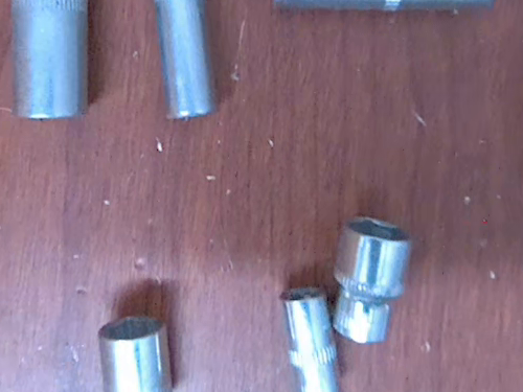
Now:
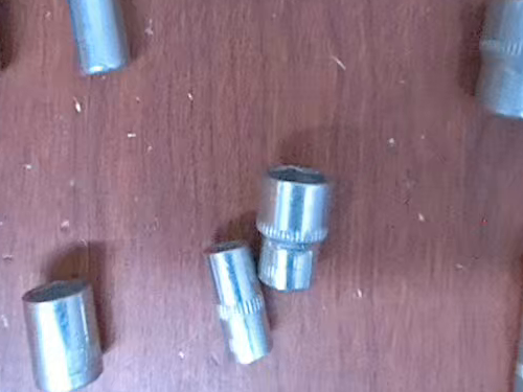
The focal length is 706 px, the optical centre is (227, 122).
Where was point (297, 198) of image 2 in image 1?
[377, 252]
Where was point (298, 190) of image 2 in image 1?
[378, 245]
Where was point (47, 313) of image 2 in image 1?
[125, 352]
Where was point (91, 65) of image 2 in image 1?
[180, 109]
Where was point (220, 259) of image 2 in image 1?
[296, 307]
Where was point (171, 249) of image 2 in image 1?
[243, 291]
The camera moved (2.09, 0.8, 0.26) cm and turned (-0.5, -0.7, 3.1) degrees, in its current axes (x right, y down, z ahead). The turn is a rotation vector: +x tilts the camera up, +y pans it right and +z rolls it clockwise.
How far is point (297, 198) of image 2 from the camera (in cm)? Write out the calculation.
Same point in image 1: (377, 252)
Lens distortion: small, but non-square pixels can throw off triangulation
Depth ≈ 14.6 cm
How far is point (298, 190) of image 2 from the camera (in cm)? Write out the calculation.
Same point in image 1: (378, 245)
Lens distortion: small, but non-square pixels can throw off triangulation
Depth ≈ 14.6 cm
